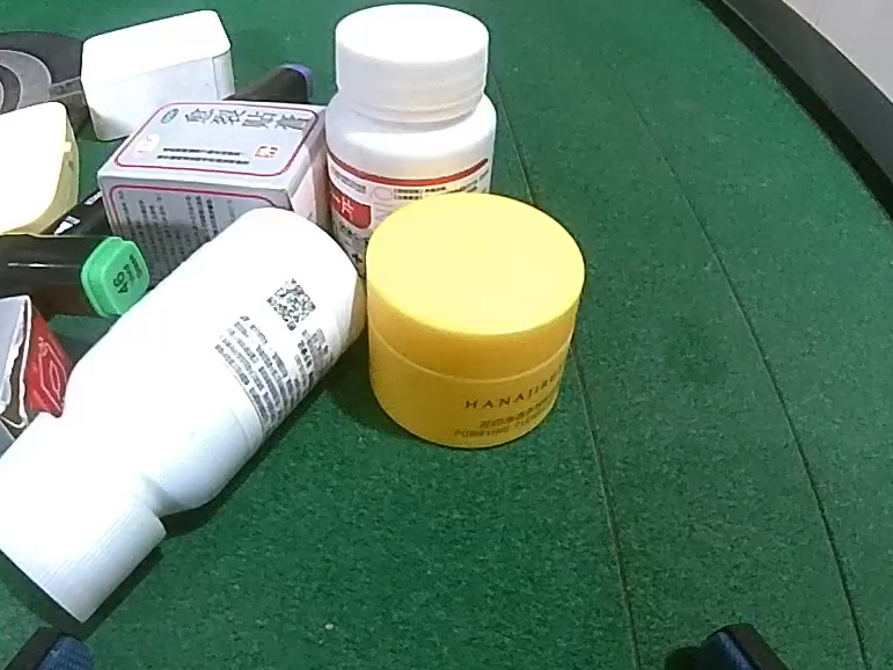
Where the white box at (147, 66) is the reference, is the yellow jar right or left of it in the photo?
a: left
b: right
b

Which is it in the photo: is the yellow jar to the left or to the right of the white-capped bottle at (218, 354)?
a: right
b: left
a

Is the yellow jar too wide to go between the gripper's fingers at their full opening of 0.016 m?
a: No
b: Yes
b

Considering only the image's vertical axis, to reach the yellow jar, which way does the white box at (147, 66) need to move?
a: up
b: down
b

